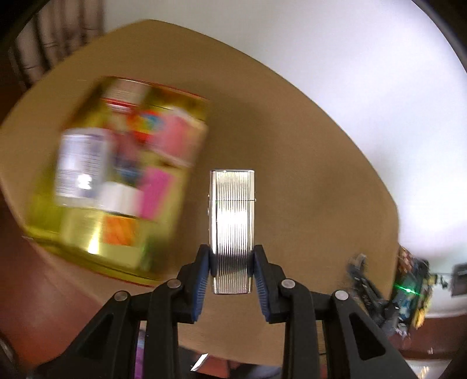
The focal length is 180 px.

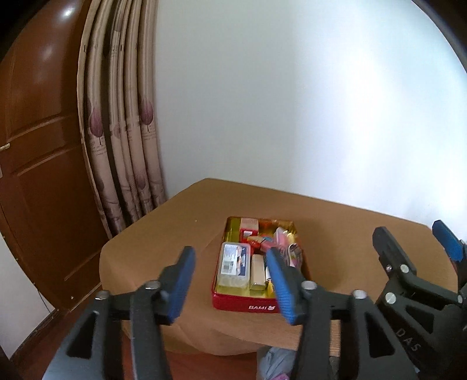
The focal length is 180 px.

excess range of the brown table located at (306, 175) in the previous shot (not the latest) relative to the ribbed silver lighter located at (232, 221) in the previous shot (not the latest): 8.3 inches
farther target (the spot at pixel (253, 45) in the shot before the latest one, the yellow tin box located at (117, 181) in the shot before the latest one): The spot at pixel (253, 45) in the shot before the latest one
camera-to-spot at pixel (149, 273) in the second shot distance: 13.9 inches
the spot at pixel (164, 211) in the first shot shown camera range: 7.9 inches
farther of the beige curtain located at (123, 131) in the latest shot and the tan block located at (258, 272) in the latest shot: The beige curtain
